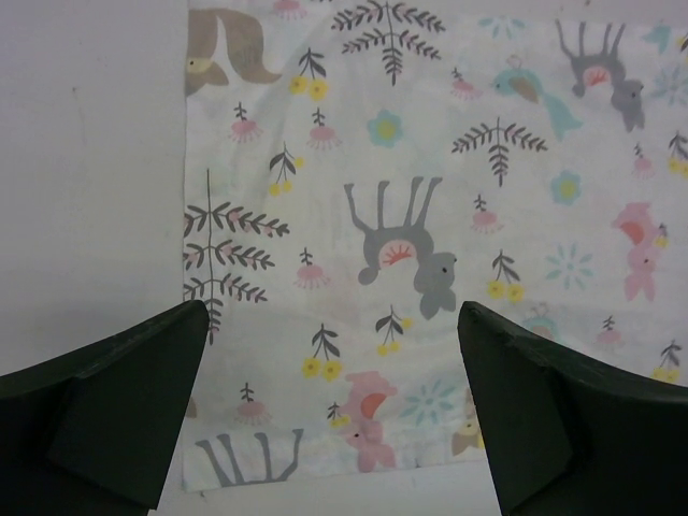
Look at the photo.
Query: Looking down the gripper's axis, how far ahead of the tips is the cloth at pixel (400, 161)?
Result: 0.166 m.
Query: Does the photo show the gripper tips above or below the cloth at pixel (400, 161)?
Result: Below.
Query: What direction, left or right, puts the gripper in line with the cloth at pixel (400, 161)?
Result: Right.
